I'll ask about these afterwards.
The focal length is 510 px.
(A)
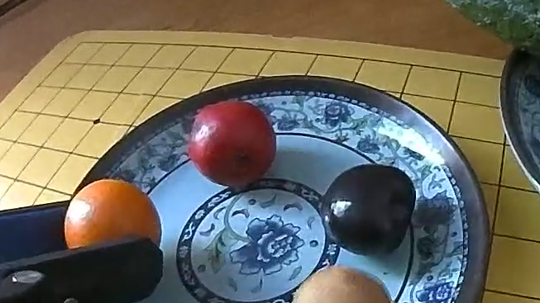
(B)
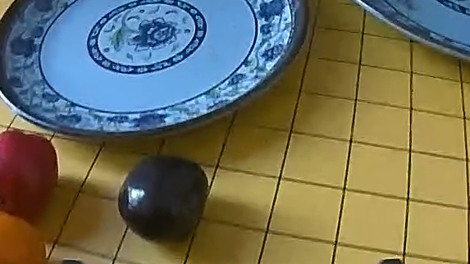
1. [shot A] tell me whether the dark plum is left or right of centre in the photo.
Right
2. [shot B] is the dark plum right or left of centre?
Left
